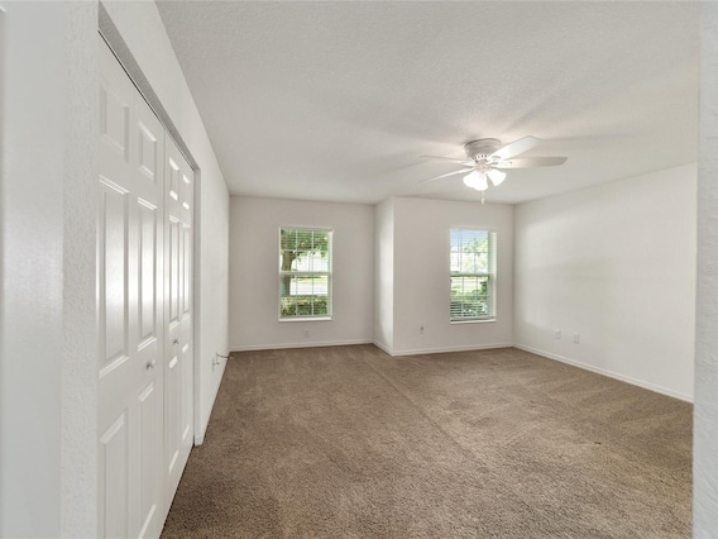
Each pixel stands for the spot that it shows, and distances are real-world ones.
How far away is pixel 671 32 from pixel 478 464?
2.57m

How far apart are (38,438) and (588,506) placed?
8.01 ft

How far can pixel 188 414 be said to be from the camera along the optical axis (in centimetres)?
204

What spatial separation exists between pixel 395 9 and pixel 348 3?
0.66ft

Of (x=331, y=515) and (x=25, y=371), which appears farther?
(x=331, y=515)

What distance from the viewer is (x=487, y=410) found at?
2918 millimetres

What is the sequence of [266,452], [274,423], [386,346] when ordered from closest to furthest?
[266,452], [274,423], [386,346]

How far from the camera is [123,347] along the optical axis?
1041 mm

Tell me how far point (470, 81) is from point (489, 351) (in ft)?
14.0

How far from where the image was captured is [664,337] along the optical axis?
3.50m

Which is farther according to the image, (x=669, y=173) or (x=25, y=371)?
(x=669, y=173)

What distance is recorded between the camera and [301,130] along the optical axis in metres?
2.43

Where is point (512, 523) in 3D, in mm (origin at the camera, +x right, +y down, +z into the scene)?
(793, 1320, 1626)

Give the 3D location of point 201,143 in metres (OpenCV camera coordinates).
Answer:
(-1.18, -0.94, 2.23)

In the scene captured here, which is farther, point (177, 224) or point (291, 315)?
point (291, 315)

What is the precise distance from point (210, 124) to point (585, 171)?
3.88 metres

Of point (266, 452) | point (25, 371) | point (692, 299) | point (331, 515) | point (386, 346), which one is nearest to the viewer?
point (25, 371)

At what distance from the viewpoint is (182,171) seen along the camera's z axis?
1.82 meters

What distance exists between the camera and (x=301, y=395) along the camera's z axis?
313cm

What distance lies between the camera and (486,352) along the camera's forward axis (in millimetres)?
4944

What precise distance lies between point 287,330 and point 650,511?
13.8 feet

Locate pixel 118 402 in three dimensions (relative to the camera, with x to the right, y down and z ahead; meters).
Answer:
(-0.82, 0.45, 1.00)

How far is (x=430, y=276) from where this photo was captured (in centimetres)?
492
